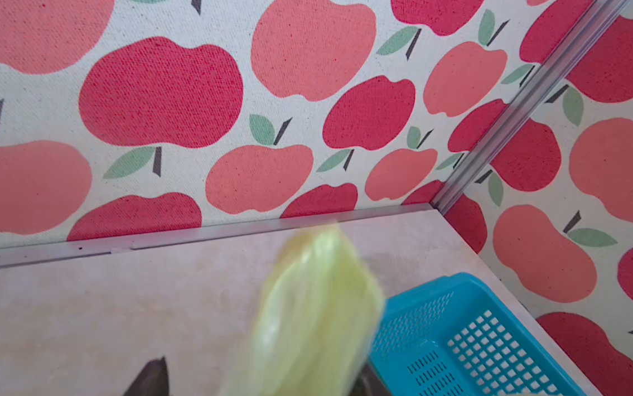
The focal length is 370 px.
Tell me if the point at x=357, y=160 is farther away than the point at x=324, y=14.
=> yep
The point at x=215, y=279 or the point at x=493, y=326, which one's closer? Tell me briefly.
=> The point at x=215, y=279, I think.
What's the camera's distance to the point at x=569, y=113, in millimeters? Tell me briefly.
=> 773 mm or so.
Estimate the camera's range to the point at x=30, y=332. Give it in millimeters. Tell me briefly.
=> 344 mm, roughly.
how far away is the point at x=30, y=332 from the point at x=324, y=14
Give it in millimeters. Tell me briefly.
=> It comes to 452 mm.
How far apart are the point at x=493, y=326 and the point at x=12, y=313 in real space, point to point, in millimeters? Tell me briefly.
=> Around 589 mm.
